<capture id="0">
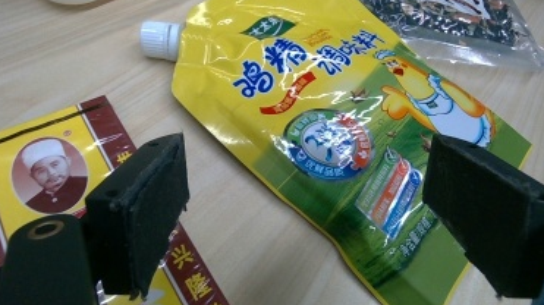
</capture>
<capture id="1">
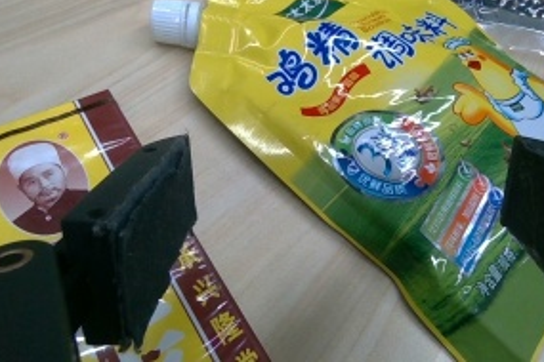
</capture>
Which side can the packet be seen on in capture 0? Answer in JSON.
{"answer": "left"}
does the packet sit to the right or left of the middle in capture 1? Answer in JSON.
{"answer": "right"}
